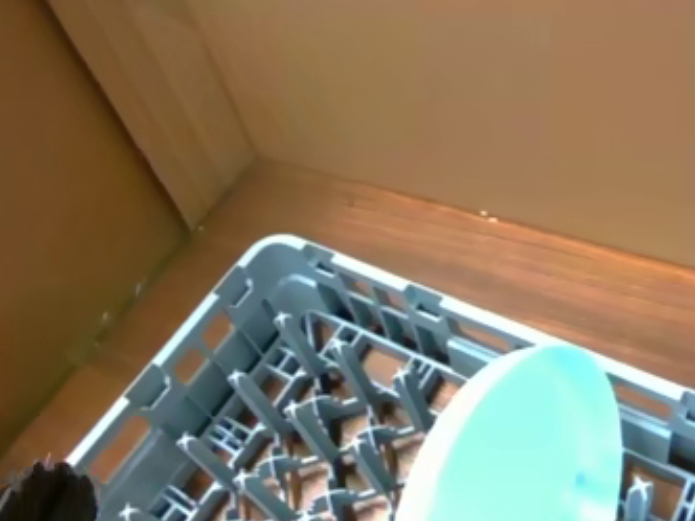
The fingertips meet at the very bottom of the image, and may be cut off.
(1) remaining end effector advance to the blue plate at pixel [513, 478] in cm? A rough figure will do. Just the number.
Solution: 19
(2) How far do the fingertips need to slide left or right to match up with the blue plate at pixel [513, 478] in cm? A rough figure will do.
Solution: right: 5
